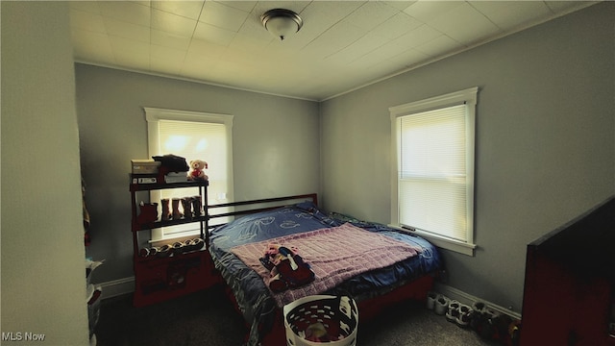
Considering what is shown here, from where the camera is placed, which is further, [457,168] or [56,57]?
[457,168]

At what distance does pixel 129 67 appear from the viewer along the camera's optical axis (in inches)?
100

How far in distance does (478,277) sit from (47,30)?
3031 mm

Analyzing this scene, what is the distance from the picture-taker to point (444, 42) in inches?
82.1

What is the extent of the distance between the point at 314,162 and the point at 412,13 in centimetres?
264

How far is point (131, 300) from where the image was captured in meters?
2.46

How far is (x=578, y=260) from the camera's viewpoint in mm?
610

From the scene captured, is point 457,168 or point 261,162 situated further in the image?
point 261,162

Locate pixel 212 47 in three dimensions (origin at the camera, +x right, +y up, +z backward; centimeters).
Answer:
(-86, 114, -212)

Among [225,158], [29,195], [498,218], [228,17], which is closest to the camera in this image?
[29,195]

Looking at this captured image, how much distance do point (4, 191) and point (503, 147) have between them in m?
2.79

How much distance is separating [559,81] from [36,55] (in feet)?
9.10

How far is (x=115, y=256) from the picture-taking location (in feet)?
8.43

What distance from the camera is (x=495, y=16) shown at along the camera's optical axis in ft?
5.63

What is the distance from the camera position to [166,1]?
1.49 meters

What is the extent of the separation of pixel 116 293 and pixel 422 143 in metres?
3.73

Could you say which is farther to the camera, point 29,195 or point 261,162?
point 261,162

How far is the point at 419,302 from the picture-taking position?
2348 millimetres

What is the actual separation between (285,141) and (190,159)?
4.65ft

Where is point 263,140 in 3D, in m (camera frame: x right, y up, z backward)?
(-0.66, 0.49, -3.52)

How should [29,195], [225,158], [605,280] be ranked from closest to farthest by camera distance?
[29,195]
[605,280]
[225,158]

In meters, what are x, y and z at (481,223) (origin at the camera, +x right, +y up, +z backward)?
(1.61, -0.46, -2.15)

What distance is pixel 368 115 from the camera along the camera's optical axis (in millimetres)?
3191
